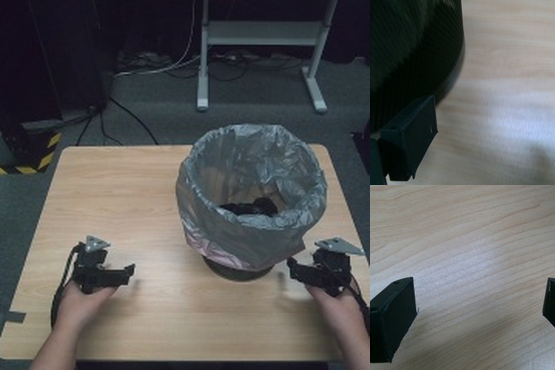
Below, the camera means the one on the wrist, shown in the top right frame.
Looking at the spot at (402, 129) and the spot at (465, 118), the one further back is the spot at (465, 118).
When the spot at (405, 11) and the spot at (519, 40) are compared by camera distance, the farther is the spot at (519, 40).
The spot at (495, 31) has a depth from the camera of one hundred eighty-five millimetres.
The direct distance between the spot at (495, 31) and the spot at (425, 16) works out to one hundred seven millimetres.
